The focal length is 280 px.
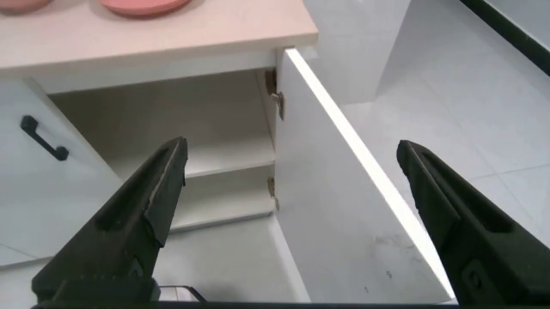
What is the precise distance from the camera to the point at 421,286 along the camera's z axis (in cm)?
26.0

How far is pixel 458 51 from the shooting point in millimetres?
1611

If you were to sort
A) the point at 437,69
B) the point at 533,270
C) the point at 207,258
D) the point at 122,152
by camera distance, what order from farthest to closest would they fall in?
1. the point at 437,69
2. the point at 207,258
3. the point at 122,152
4. the point at 533,270

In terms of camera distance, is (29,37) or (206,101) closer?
(29,37)

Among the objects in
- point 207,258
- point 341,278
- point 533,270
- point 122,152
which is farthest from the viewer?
point 207,258

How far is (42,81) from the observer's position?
0.400 metres

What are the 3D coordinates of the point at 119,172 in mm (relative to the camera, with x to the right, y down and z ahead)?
(-382, 50, 694)

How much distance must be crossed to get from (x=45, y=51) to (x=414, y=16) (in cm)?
200.5

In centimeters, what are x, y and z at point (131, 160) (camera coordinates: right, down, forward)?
(-36.6, 1.9, 71.6)

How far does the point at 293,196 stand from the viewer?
2.139ft

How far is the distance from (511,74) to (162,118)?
70.61 inches

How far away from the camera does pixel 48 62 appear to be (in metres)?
0.357

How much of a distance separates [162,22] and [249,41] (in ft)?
0.449

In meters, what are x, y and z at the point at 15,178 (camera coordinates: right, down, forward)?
(-0.518, 0.053, 0.557)

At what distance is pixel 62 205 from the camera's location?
0.677m

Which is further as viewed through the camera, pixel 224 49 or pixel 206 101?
pixel 206 101

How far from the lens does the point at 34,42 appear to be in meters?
0.381

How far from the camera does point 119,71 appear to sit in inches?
15.81

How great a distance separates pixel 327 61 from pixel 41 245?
3.977 ft

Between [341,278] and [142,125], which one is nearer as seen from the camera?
[341,278]

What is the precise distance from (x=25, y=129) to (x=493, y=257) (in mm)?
571

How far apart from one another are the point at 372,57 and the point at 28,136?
1.210 meters

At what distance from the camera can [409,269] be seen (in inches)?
10.64
